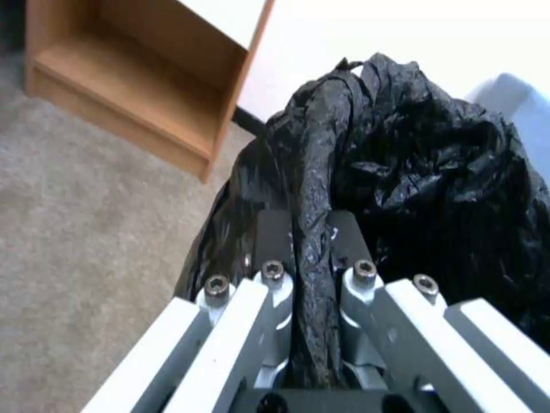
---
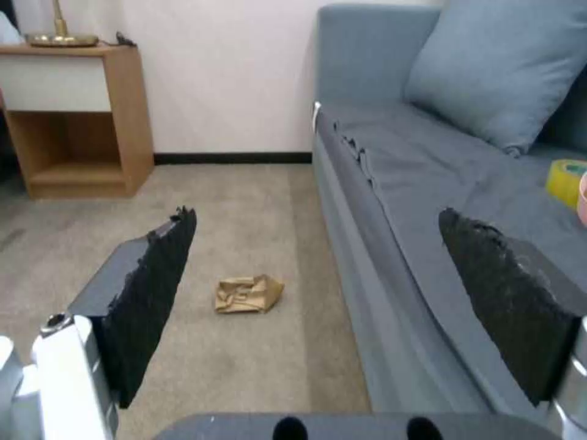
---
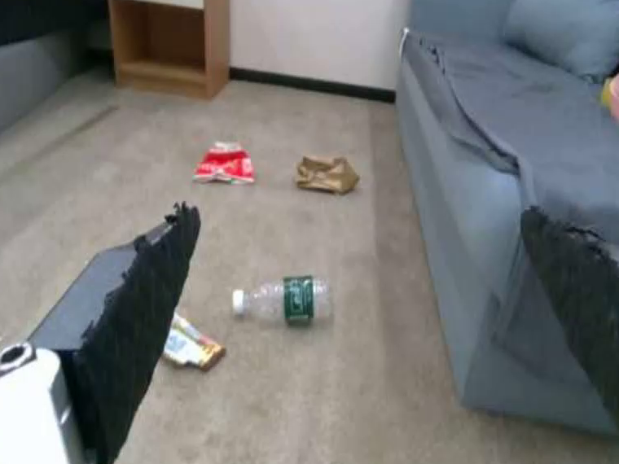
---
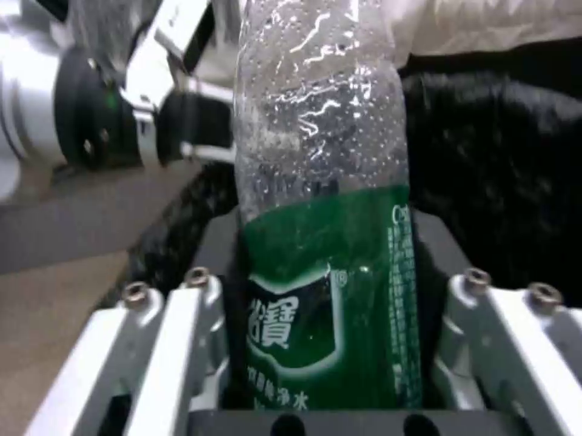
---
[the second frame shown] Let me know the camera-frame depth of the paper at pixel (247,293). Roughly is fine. 31 in
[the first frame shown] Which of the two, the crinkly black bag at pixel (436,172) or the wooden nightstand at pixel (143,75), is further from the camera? the wooden nightstand
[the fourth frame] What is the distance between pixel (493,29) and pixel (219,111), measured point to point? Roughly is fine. 28 in
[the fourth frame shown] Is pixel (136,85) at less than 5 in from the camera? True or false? false
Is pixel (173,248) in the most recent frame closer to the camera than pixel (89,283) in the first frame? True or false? true
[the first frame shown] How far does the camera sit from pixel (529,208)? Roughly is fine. 7 in
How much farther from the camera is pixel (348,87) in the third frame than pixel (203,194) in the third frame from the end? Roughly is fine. 25 in
